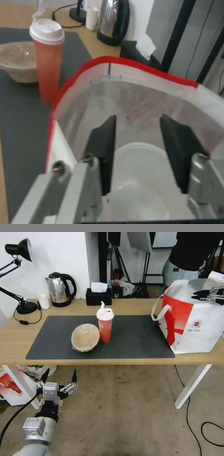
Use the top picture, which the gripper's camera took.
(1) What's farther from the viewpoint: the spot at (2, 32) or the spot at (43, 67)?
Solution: spot at (2, 32)
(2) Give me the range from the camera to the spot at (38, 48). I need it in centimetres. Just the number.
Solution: 44.0
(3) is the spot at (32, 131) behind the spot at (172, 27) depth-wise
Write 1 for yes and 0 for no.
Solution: 0
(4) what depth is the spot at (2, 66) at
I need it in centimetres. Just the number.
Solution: 49.8
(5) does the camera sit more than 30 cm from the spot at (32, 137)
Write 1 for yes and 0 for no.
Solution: 1
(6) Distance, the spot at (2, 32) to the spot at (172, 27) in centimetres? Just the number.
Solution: 85.5
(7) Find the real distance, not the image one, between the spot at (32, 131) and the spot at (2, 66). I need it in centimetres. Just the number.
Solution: 18.5
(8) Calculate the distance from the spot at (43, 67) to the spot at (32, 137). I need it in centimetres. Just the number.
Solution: 15.7
